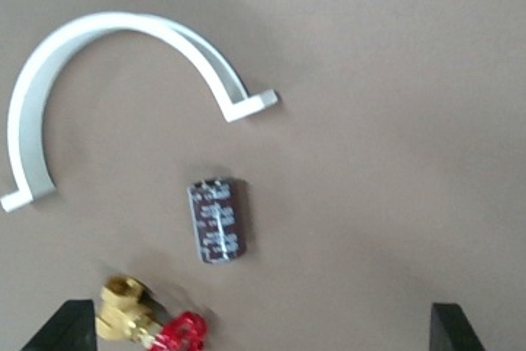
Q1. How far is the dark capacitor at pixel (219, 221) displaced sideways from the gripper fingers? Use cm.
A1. 3.7 cm left

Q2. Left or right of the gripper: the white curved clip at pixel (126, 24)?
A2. left

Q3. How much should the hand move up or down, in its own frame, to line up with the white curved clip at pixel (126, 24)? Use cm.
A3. 10.3 cm up

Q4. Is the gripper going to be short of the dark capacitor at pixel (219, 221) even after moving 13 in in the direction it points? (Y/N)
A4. N

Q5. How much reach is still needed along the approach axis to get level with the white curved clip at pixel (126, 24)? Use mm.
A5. approx. 185 mm

